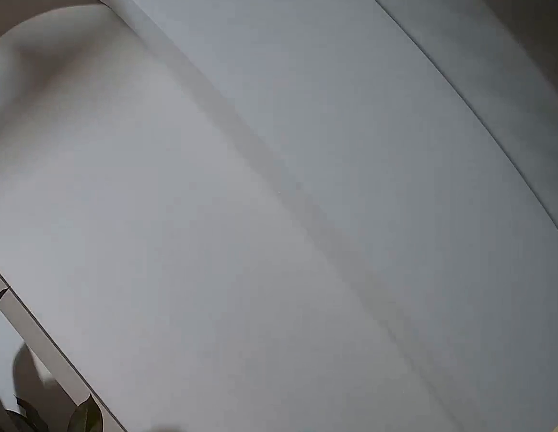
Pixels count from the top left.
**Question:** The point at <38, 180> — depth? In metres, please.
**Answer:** The depth is 1.303 metres.

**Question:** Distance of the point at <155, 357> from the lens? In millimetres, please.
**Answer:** Maybe 1293 millimetres.

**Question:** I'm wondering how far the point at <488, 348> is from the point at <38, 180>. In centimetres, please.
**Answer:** Best guess: 134.0 centimetres.

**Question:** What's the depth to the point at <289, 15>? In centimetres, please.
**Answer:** It's roughly 131.4 centimetres from the lens.

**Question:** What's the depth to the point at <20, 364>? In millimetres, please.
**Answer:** The camera is 1035 millimetres from the point at <20, 364>.

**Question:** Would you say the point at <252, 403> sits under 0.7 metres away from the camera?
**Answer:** No

